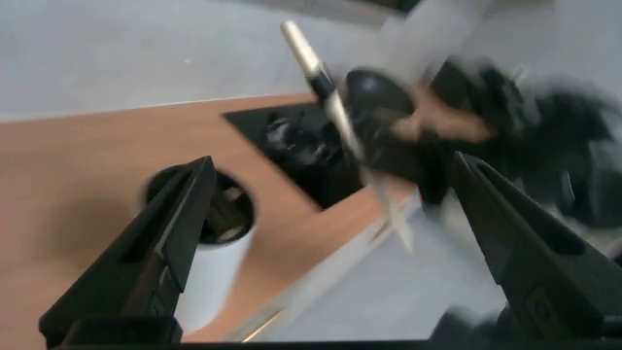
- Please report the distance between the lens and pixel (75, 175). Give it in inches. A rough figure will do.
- About 21 inches.
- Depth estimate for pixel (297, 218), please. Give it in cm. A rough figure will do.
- About 72 centimeters.
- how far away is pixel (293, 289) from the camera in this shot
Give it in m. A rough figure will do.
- About 0.57 meters.
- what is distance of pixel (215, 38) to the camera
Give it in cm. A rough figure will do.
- About 84 centimeters.
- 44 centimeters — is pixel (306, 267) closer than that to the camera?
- Nope.
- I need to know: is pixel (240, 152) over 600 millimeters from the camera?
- Yep.
